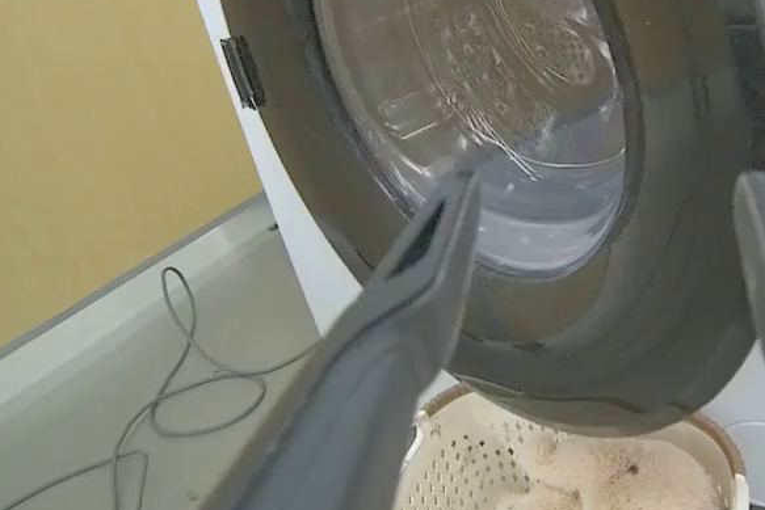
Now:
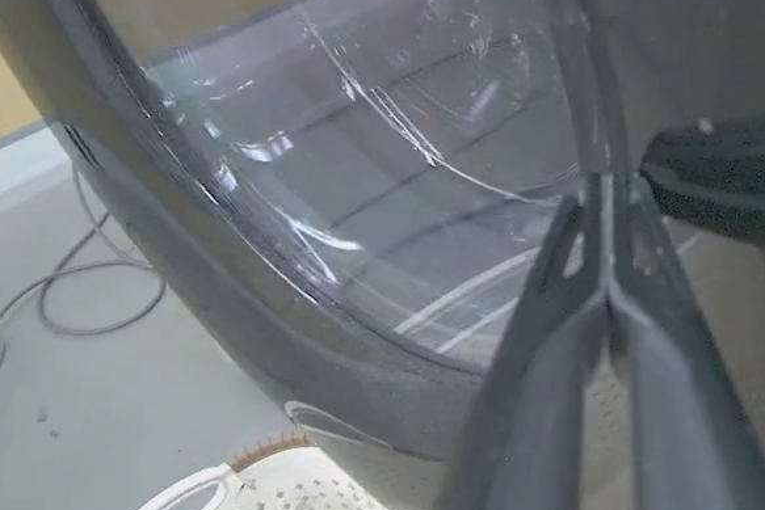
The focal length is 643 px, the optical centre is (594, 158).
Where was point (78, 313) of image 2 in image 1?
[190, 421]
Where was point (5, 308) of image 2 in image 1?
[125, 431]
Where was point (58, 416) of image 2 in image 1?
[209, 491]
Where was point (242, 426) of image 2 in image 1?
hidden
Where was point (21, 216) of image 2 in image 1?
[116, 365]
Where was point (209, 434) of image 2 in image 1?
hidden
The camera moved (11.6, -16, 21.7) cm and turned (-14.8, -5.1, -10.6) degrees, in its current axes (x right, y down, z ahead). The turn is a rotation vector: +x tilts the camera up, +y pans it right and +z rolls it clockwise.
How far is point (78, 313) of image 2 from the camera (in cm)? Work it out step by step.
Same point in image 1: (190, 421)
Lens distortion: too large to triangulate
Estimated depth ~ 73.6 cm
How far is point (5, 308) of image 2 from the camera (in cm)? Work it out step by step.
Same point in image 1: (125, 431)
Lens distortion: too large to triangulate
Estimated depth ~ 74.2 cm
